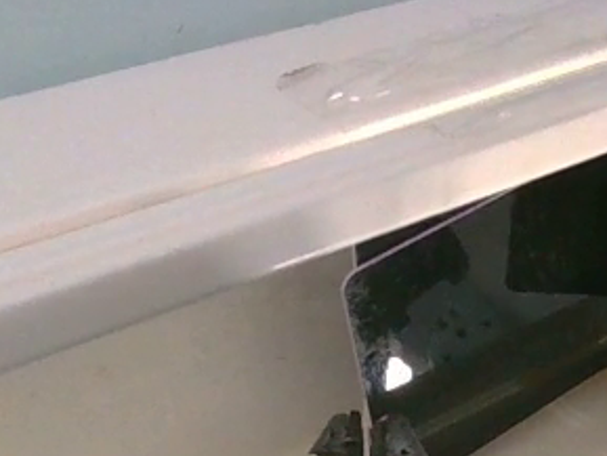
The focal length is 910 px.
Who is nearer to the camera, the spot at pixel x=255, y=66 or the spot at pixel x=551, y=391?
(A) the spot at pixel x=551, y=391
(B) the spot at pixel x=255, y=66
B
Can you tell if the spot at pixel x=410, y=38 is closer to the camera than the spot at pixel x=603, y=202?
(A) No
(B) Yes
B
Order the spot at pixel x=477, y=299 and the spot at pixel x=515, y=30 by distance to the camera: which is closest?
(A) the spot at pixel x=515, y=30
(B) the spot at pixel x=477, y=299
A
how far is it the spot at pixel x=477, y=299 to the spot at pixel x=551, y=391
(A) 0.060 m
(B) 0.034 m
B
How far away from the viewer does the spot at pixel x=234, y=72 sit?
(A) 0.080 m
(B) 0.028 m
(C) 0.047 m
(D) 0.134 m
D
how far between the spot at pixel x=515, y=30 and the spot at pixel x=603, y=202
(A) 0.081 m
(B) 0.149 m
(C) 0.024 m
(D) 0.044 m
D
